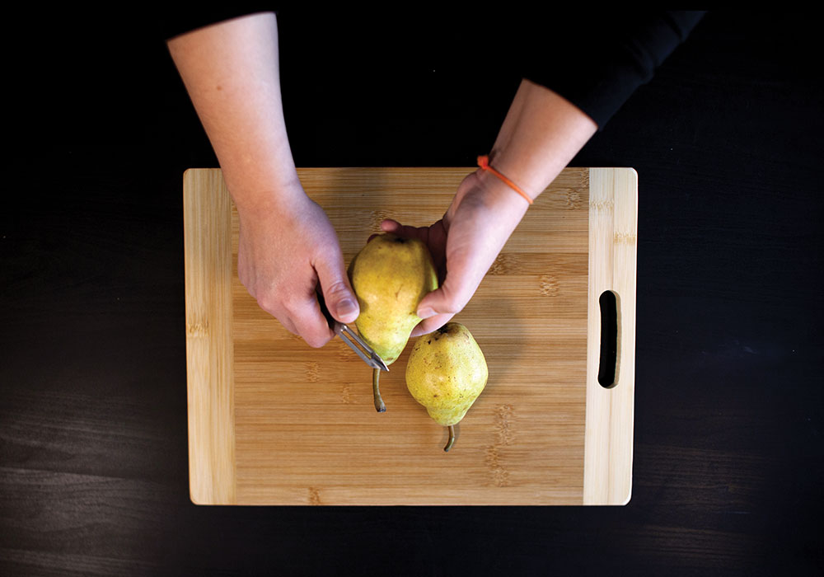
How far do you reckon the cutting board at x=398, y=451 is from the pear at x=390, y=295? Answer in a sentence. Measured in 3D, the distance from the cutting board at x=398, y=451 to the pear at x=390, y=295 is 18.6 centimetres.
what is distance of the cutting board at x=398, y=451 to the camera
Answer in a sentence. The distance from the camera to the cutting board at x=398, y=451 is 62.5 centimetres.
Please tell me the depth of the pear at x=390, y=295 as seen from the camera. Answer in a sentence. From the viewpoint of this photo, the pear at x=390, y=295 is 50.2 centimetres away.
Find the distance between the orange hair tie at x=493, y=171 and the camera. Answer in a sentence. The scene depth at the orange hair tie at x=493, y=171 is 51.9 centimetres.
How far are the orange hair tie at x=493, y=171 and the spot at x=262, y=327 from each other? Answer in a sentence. The spot at x=262, y=327 lies at a distance from the orange hair tie at x=493, y=171 of about 24.7 centimetres.
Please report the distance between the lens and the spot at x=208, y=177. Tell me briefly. The scene depth at the spot at x=208, y=177 is 61.2 centimetres.
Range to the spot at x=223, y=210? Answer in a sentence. The camera sees the spot at x=223, y=210 at a depth of 61.4 centimetres.
